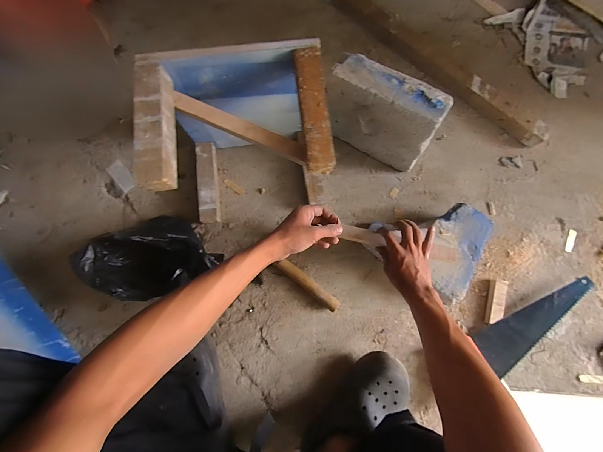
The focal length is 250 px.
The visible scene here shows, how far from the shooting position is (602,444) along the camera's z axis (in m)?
0.531

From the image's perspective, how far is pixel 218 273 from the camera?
0.333m

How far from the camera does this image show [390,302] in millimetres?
598

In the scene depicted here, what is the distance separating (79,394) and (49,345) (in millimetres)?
442

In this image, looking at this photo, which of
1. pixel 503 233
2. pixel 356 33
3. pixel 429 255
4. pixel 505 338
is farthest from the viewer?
pixel 356 33

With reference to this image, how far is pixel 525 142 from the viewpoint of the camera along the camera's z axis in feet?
2.153

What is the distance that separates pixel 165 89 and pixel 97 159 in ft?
1.363

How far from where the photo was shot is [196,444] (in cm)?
34.2

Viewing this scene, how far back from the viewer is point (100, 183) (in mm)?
649

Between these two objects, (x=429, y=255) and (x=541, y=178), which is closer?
(x=429, y=255)

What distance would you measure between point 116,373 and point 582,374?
88.6 centimetres

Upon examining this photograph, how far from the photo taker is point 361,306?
1.951 feet

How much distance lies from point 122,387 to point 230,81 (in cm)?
46.5

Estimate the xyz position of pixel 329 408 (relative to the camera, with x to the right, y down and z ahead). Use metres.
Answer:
(0.059, 0.379, 0.526)

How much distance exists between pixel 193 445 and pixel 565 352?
2.564 feet

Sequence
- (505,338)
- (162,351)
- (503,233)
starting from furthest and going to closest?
(503,233), (505,338), (162,351)

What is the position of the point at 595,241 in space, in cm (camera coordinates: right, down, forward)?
(72.1, 3.8, 62.0)

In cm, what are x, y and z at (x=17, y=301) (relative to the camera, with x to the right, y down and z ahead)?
(-58.1, 15.5, 52.1)

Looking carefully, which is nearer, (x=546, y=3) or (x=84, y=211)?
(x=84, y=211)

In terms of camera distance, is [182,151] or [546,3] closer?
[182,151]

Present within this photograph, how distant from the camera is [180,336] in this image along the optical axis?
285 mm

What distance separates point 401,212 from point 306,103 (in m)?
0.381

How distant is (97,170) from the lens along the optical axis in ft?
2.143
